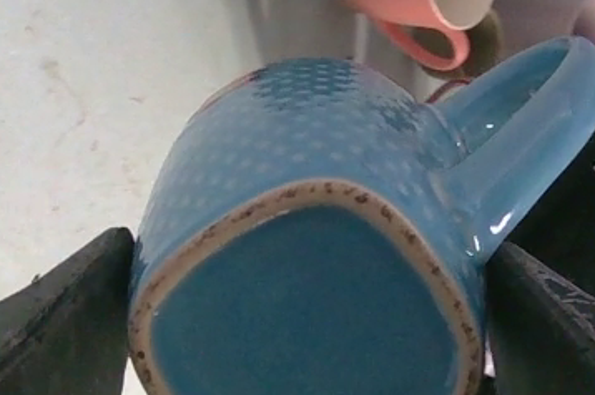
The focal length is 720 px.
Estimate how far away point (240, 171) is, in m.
0.108
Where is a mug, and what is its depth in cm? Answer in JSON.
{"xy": [341, 198], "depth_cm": 10.1}
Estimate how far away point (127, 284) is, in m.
0.127
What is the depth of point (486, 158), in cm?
12.9
